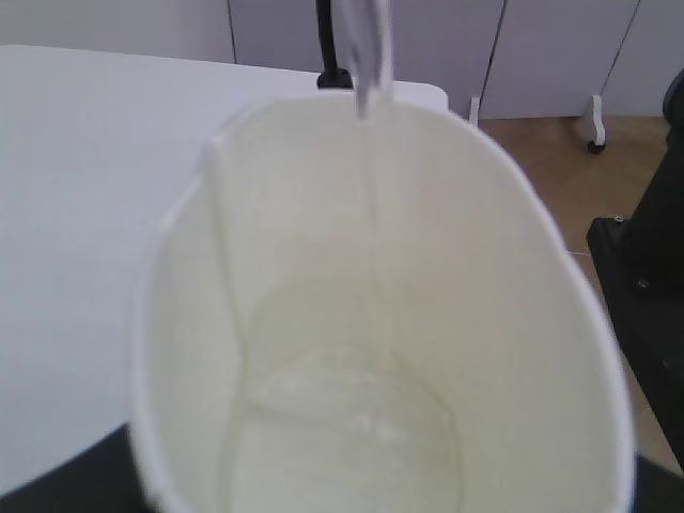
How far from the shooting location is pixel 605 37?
1821 millimetres

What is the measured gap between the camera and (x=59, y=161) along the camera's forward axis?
52.5 cm

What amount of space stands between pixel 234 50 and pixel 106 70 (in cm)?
100.3

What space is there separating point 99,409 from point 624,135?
2216mm

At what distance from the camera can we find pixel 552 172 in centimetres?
191.7

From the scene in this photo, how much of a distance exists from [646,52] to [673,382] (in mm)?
1906

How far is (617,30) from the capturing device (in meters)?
1.802

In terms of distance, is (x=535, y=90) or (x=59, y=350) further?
(x=535, y=90)

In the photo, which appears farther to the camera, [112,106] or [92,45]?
[92,45]

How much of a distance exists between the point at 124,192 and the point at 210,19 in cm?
100.8

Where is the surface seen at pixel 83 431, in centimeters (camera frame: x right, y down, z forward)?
(-16.2, 12.1, 33.3)

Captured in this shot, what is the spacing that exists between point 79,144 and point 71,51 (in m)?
0.220

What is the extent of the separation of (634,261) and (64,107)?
1.949ft

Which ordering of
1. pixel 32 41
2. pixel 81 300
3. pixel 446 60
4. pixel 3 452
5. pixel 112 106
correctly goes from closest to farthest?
pixel 3 452 < pixel 81 300 < pixel 112 106 < pixel 32 41 < pixel 446 60

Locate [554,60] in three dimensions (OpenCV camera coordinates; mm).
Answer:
(743, -627, 1860)

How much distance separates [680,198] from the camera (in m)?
0.365

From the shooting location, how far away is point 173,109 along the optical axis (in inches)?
23.44

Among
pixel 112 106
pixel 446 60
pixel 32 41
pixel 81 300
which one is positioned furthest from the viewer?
pixel 446 60

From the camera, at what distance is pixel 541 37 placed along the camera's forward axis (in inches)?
70.14

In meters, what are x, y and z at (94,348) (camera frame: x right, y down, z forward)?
(-0.175, 0.078, 0.375)

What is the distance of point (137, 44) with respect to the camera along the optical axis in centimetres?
105.0

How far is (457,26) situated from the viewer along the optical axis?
1.697 meters

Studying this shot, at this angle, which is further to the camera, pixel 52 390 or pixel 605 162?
pixel 605 162
